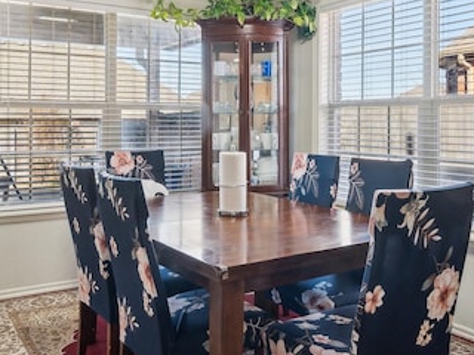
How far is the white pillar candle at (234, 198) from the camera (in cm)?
237.9
